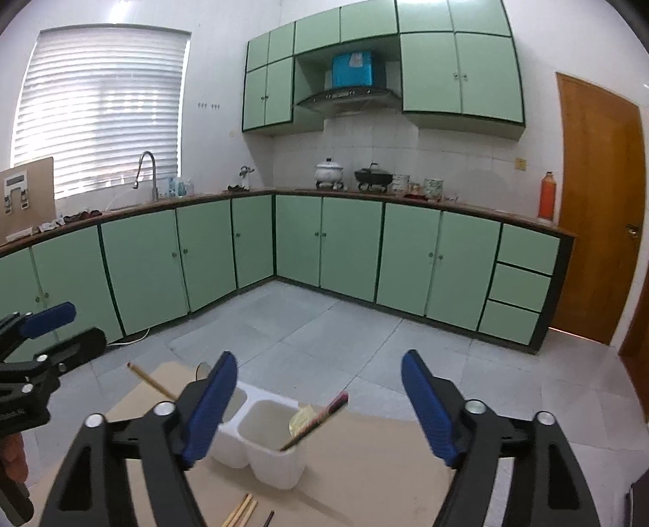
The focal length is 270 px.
depth to the spot at column 489, row 254: 4.3 ft
true distance the spot at column 456, row 180 to the spot at column 489, row 254: 2.5 ft
farther object (the spot at column 486, row 135 | the spot at column 135, row 300): The spot at column 486, row 135
the spot at column 456, row 180 vs the spot at column 415, row 76 closest: The spot at column 415, row 76
3D distance between the spot at column 135, row 300 and the spot at column 415, row 76: 7.2 ft
estimated depth of the spot at column 376, row 207: 5.4 ft
the spot at column 425, row 271 distance from the spot at column 376, row 207: 1.6 ft
the spot at column 425, row 271 camera depth: 5.1 ft
